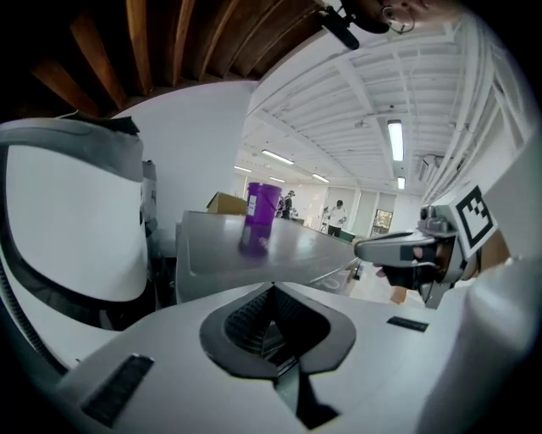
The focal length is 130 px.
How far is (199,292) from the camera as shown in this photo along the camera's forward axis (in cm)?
12.2

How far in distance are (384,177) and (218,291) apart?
5214 mm

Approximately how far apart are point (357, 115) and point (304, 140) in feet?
4.586

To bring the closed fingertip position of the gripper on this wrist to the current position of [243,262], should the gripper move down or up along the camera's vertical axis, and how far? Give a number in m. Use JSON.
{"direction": "down", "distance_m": 0.025}

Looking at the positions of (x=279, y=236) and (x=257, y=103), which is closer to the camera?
(x=279, y=236)

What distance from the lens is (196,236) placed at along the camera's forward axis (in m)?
0.277

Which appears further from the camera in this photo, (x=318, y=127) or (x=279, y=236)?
(x=318, y=127)

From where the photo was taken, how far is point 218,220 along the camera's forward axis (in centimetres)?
46.7

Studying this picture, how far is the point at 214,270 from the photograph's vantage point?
169mm

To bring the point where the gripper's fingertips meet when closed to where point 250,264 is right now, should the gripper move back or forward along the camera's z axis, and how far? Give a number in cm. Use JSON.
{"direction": "forward", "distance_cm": 9.9}

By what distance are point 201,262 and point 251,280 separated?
3.29 inches

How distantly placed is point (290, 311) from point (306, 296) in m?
0.016

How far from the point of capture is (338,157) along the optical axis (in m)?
3.283

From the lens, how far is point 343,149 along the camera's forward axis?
274.4cm

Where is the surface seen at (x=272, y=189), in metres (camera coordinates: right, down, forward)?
(0.009, -0.121, 0.548)

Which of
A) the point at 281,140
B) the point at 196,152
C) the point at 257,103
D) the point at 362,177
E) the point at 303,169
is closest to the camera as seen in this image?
the point at 196,152

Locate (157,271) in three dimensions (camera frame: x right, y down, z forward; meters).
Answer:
(-0.993, 0.479, 0.854)

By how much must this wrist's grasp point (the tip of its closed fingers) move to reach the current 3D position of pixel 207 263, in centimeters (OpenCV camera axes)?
(-10.7, 1.9, 7.2)

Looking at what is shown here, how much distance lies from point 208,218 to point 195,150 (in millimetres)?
1124

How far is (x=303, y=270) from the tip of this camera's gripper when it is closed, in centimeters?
12.7

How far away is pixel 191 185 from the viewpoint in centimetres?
123.1

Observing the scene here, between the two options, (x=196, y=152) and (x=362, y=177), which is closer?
(x=196, y=152)

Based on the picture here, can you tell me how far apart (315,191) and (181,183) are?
5.433 metres

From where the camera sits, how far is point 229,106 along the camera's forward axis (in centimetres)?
119.0

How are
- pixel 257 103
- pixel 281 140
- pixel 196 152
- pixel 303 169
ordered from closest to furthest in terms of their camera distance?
pixel 196 152 < pixel 257 103 < pixel 281 140 < pixel 303 169

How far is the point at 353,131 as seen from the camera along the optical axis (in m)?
1.942

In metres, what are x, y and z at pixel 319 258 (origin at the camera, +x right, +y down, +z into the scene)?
(0.116, 0.098, 0.281)
